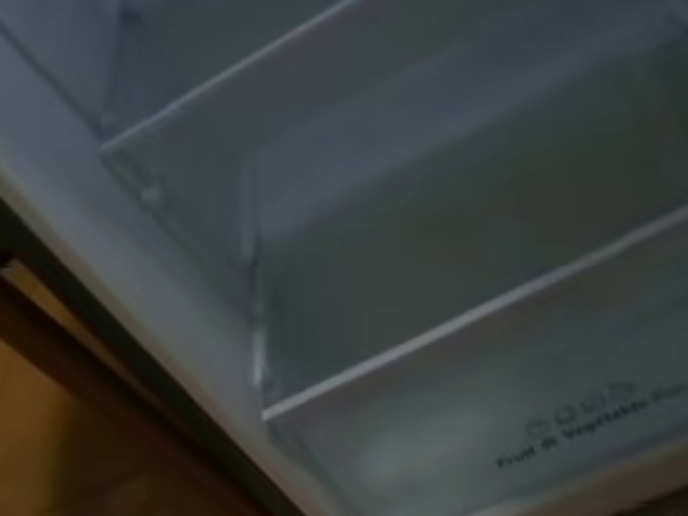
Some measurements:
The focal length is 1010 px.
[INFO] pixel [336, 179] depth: 950 millimeters
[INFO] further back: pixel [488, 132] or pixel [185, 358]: Pixel [488, 132]
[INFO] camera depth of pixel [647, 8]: 842 millimeters
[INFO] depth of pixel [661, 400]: 778 millimeters
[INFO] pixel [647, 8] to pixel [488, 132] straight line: 161 millimeters
